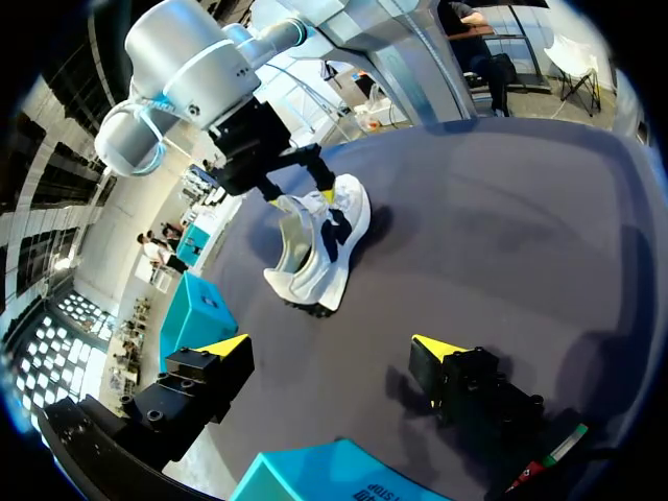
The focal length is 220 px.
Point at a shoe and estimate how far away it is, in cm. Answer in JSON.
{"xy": [320, 234], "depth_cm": 34.0}
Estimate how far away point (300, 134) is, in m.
3.436
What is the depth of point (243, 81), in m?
0.163
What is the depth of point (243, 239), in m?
0.808
